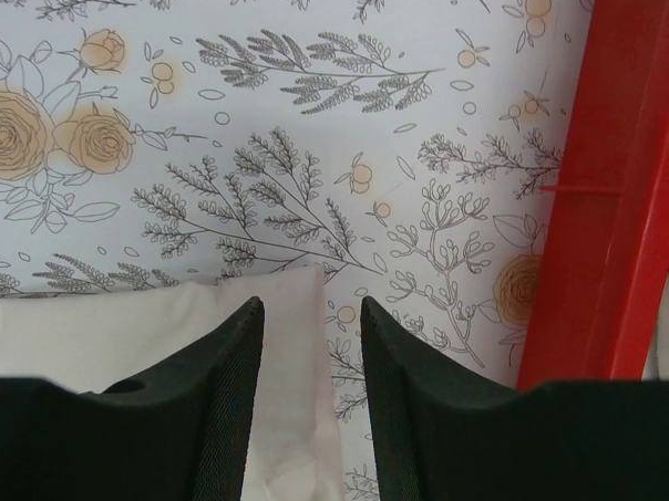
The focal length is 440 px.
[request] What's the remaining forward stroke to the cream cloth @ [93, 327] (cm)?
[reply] approx. 2 centimetres
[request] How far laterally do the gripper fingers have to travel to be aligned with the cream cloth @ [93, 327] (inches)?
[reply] left by 4 inches
